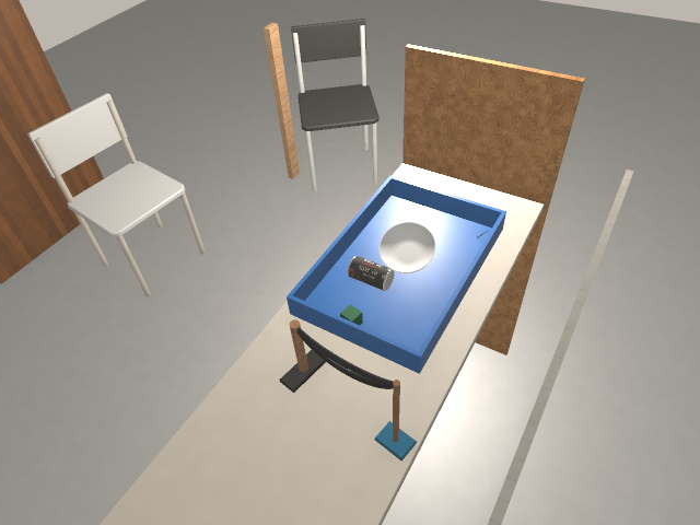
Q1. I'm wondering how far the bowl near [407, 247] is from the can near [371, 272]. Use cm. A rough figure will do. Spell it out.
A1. Fourteen centimetres.

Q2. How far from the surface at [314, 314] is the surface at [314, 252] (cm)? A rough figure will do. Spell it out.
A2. One hundred fifty-three centimetres.

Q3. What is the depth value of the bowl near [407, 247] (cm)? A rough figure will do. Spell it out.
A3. One hundred fifty-seven centimetres.

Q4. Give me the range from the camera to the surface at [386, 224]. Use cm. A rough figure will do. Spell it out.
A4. One hundred seventy-four centimetres.

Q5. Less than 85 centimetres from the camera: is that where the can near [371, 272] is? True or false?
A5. False.

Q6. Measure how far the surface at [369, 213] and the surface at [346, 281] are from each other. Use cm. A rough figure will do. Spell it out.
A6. Twenty-seven centimetres.

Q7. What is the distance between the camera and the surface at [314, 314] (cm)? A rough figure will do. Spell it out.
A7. One hundred forty-three centimetres.

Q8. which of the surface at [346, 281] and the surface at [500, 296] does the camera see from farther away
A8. The surface at [500, 296].

